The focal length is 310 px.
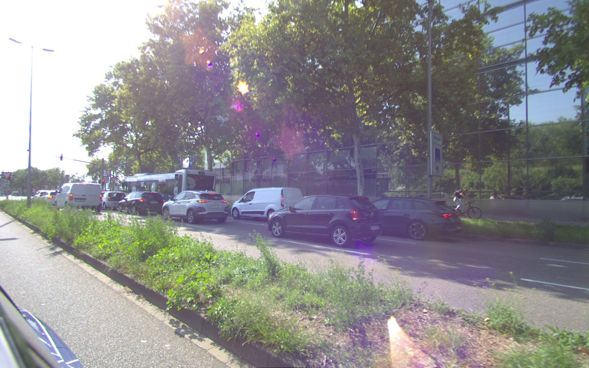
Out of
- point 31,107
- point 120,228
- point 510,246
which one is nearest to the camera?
point 120,228

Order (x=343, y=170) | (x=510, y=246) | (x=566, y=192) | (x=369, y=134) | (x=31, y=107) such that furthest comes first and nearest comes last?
(x=343, y=170), (x=31, y=107), (x=566, y=192), (x=369, y=134), (x=510, y=246)

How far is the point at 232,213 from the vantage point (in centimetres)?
1767

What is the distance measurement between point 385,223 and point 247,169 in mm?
39602

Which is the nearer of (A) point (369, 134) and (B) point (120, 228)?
(B) point (120, 228)

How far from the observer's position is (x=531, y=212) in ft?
61.0

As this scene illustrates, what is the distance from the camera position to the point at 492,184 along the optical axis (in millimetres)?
20007

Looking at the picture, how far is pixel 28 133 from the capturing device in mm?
18841

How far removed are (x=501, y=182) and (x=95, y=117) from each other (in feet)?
127

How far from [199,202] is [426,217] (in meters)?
9.28

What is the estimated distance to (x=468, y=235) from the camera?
1123 cm

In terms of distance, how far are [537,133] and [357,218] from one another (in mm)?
17281

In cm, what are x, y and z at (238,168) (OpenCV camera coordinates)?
(-826, -224, 4922)

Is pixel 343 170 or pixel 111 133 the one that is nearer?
pixel 343 170

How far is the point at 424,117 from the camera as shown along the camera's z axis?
15041 mm

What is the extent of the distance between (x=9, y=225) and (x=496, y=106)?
109 feet

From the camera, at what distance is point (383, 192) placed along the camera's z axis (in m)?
25.2

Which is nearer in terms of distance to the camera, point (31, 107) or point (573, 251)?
point (573, 251)

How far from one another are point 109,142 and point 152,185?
14650 millimetres

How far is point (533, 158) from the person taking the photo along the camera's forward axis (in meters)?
18.6

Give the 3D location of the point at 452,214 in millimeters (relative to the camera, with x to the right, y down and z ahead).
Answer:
(5204, 980, 9799)

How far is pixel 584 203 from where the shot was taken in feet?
55.7

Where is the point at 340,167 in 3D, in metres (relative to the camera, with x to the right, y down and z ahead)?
(5.62, -1.66, 33.81)
